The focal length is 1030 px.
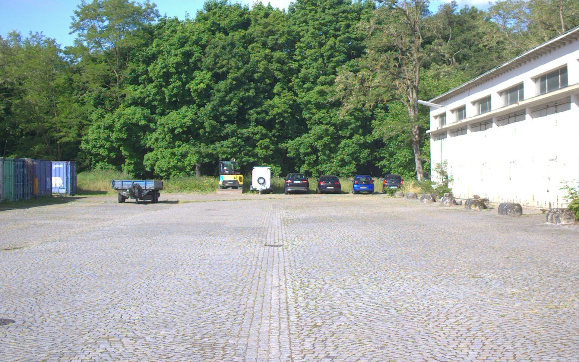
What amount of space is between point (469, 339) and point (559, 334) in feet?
2.71

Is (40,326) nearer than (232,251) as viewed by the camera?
Yes

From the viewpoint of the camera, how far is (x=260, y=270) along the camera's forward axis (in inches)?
702

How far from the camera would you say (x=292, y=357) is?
909 cm

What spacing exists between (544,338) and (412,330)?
137 centimetres

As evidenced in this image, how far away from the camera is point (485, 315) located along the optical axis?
10813 millimetres

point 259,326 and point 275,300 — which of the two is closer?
point 259,326

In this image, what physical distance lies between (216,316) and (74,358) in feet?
9.58

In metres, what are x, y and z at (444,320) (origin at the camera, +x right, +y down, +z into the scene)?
(1.63, 1.47, 10.74)

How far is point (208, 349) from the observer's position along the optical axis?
922 cm

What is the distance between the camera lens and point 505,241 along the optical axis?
21652 millimetres

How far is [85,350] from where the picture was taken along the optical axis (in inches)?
361

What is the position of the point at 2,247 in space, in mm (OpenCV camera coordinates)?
(-6897, 1690, 24986)

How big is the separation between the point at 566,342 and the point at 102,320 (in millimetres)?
5033

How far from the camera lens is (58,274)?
55.8ft

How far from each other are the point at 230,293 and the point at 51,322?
3396 millimetres

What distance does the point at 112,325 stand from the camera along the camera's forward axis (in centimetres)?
1080

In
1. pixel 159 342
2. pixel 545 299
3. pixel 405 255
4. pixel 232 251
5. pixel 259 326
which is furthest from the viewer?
pixel 232 251

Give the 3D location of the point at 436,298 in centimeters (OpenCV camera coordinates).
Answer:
(182, 146, 1256)

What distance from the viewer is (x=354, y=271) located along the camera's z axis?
54.8 feet

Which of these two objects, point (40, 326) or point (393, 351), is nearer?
point (393, 351)

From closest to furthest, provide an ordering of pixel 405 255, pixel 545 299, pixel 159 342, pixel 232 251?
pixel 159 342, pixel 545 299, pixel 405 255, pixel 232 251

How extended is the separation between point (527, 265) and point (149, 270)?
245 inches
